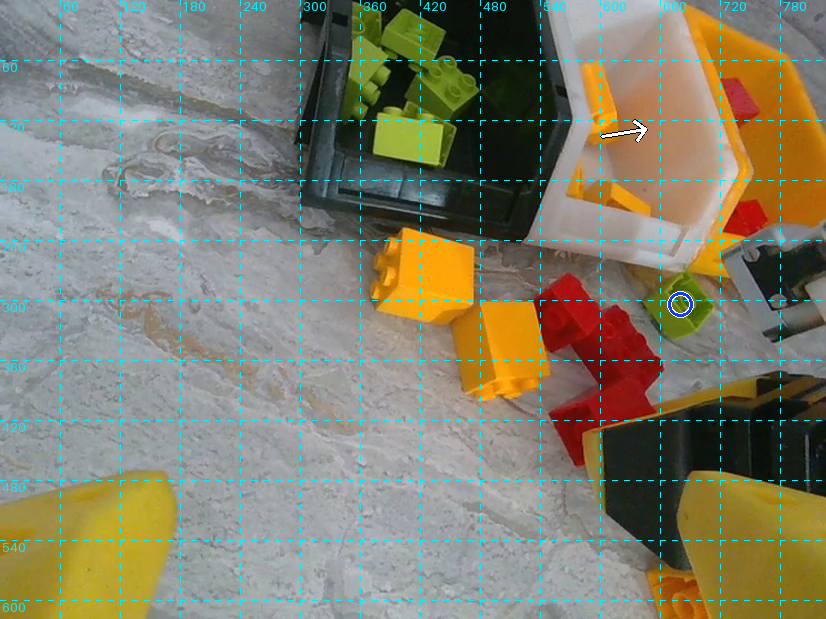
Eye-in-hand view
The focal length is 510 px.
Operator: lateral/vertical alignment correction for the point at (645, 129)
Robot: Right 151 mm, up 35 mm.
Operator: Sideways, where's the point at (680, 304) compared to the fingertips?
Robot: Right 162 mm.
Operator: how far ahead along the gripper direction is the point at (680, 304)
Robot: 222 mm.
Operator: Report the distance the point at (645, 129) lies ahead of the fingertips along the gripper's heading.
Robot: 299 mm.
